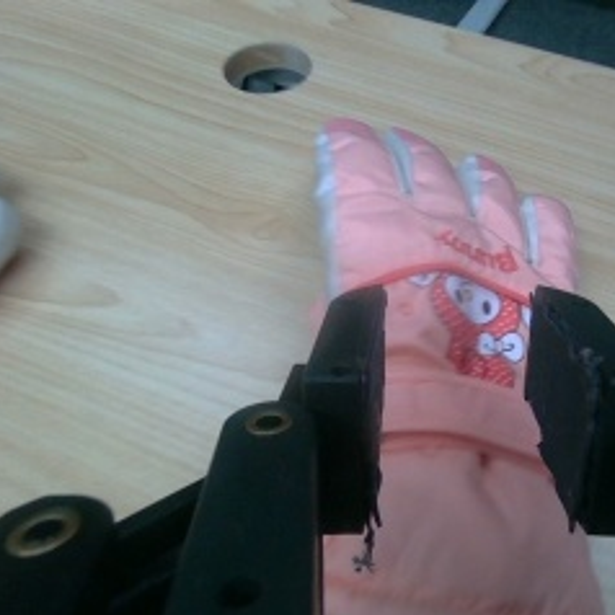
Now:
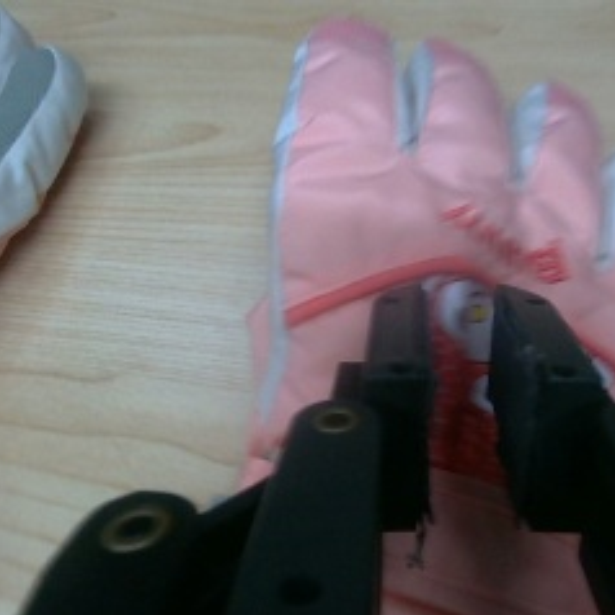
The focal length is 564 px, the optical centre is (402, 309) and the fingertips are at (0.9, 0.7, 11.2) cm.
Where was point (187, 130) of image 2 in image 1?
[93, 292]
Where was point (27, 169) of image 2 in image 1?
out of view
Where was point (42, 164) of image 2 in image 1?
out of view
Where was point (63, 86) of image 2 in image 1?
out of view
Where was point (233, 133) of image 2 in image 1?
[129, 307]
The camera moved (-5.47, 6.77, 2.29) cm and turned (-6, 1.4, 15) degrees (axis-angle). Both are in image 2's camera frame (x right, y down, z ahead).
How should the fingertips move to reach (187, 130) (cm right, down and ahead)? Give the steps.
Same point in image 1: (93, 292)
Lens distortion: small
Corrected for the turn = (93, 292) rotated by (6, -1.4, -15) degrees = (73, 317)
Parallax in y = 317 − 130 = 187 px
Pixels from centre = 317 − 309 = 8 px
Depth = (focal length × move down − pixels from centre × move ahead) ÷ parallax = (564 × 6.77 − 8 × 2.29) ÷ 187 = (3818.28 − 18.32) ÷ 187 = 3799.96 ÷ 187 = 20.3 cm
Right of the camera = (x − centre x) × depth ÷ focal length = (187 − 402) × 20.3 ÷ 564 = -7.7 cm
Down from the camera = (y − centre y) × depth ÷ focal length = (130 − 309) × 20.3 ÷ 564 = -6.4 cm
From the fingertips = (right, down, depth) − fingertips = (-7.7, -6.4, 20.3) − (0.9, 0.7, 11.2) = (-8.6, -7.1, 9.1) cm
Would closing now pinch that exact spot? no
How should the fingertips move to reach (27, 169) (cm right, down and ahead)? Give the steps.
Same point in image 1: out of view, so can't triangulate
Depth ≈ 17.3 cm
Right of the camera = (x − centre x) × depth ÷ focal length = (27 − 402) × 17.3 ÷ 564 = -11.5 cm
Down from the camera = (y − centre y) × depth ÷ focal length = (169 − 309) × 17.3 ÷ 564 = -4.3 cm
From the fingertips = (right, down, depth) − fingertips = (-11.5, -4.3, 17.3) − (0.9, 0.7, 11.2) = (-12.4, -5.0, 6.1) cm
Would closing now pinch that exact spot? no
